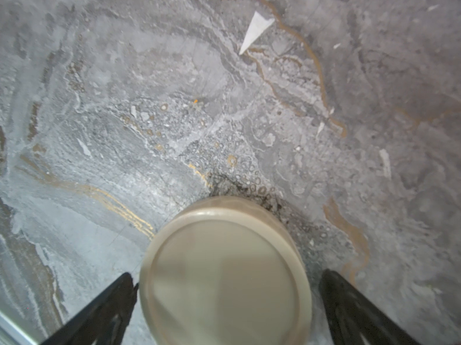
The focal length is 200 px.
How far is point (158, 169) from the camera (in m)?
0.111
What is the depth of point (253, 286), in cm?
8.1
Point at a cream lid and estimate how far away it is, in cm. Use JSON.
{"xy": [225, 278], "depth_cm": 8.2}
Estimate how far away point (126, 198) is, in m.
0.116
